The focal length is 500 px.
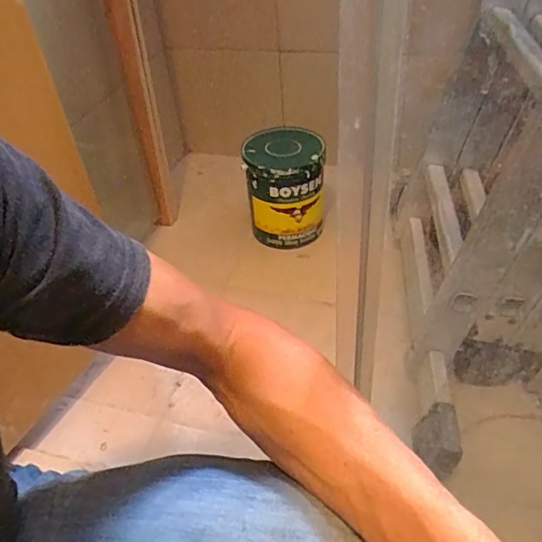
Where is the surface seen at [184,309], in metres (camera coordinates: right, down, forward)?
(-0.053, 0.023, 0.311)

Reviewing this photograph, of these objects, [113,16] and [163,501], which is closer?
[163,501]

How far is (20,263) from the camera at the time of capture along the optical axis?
0.784ft

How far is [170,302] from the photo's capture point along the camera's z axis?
301 millimetres

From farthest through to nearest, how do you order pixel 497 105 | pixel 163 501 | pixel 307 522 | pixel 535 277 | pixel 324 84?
pixel 324 84 > pixel 497 105 > pixel 535 277 > pixel 163 501 > pixel 307 522

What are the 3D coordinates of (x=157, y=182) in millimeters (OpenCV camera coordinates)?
(-260, -202, 1135)

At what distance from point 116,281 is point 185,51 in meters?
1.158

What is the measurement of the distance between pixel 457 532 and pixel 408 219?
2.580ft

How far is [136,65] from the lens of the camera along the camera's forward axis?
0.991 m

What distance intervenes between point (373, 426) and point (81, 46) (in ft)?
3.242

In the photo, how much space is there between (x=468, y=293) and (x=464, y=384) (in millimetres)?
201

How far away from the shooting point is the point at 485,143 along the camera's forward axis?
85.8 cm

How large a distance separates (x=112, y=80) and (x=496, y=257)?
2.702 ft

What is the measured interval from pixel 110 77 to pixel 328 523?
0.985 m

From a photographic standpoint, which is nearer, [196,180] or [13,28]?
[13,28]

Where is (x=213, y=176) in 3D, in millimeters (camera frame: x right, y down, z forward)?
(-150, -249, 1303)

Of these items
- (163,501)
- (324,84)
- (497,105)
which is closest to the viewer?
(163,501)

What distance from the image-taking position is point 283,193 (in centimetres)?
96.9

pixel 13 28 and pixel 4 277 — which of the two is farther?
pixel 13 28

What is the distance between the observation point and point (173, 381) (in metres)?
0.839

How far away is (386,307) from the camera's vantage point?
94.1cm

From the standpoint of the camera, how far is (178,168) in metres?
1.338

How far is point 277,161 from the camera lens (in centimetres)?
94.3
